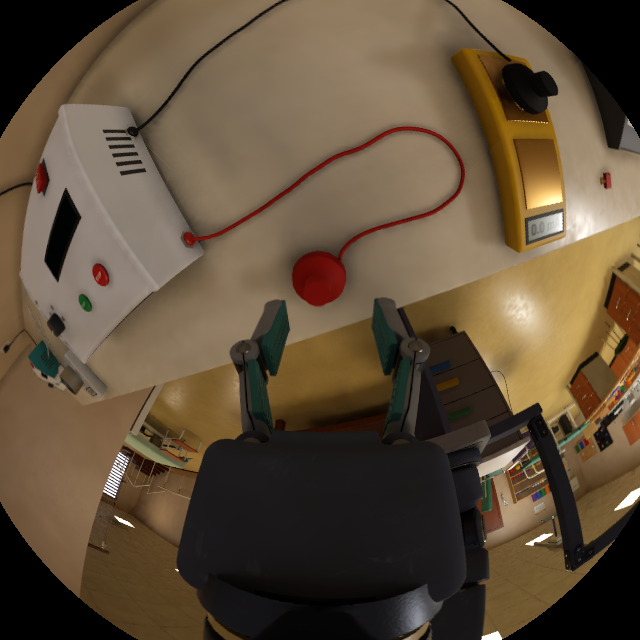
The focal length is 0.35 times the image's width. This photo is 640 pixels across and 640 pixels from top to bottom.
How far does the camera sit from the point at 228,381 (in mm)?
1760

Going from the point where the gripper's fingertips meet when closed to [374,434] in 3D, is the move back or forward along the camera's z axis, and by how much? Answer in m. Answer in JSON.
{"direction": "back", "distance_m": 0.079}

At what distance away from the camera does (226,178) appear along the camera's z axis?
16.8 cm

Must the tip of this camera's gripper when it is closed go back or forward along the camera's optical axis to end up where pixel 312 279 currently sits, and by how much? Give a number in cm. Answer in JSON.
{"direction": "forward", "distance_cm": 5.5}

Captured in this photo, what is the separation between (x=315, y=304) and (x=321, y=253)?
0.049 metres

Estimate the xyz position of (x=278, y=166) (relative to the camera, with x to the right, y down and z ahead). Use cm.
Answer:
(-3.7, -13.7, 16.3)

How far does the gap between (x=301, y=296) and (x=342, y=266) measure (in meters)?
0.051

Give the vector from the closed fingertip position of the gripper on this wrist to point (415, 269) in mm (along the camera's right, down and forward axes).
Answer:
(95, -56, 79)

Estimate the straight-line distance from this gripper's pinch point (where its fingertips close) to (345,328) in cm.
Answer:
124.1

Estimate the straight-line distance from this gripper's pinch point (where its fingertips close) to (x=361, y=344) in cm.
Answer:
133.8

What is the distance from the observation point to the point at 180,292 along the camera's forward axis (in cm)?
24.3

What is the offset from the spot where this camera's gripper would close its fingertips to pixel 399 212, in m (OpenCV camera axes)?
(0.069, -0.104, 0.046)

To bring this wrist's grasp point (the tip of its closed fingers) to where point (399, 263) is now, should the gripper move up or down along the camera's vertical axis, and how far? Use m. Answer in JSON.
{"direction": "up", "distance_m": 0.061}

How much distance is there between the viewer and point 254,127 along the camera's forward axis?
0.139 meters

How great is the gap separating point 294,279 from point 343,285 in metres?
0.048

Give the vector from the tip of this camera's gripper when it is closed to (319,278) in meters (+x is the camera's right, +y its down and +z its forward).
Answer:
(-0.007, -0.039, 0.055)

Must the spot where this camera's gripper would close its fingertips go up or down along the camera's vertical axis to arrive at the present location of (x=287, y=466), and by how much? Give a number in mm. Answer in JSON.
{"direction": "down", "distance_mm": 33}

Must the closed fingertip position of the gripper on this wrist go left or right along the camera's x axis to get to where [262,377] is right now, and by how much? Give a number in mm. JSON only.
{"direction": "left", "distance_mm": 35}

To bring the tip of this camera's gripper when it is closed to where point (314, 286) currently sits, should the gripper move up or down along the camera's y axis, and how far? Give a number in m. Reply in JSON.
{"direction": "up", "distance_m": 0.032}

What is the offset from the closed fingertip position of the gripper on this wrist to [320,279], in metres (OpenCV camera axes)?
(-0.006, -0.038, 0.054)
